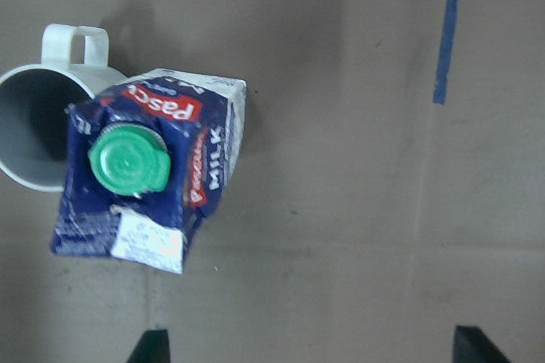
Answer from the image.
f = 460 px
Measured from the fingertips in the gripper frame, the milk lies 7 cm left, 5 cm up and 6 cm forward.
Judging by the wrist camera, the tool tip reaches alignment with the cup by moving up.
To be in line with the cup, the fingertips should slide 19 cm left.
The gripper's remaining advance to be level with the cup is 18 cm.
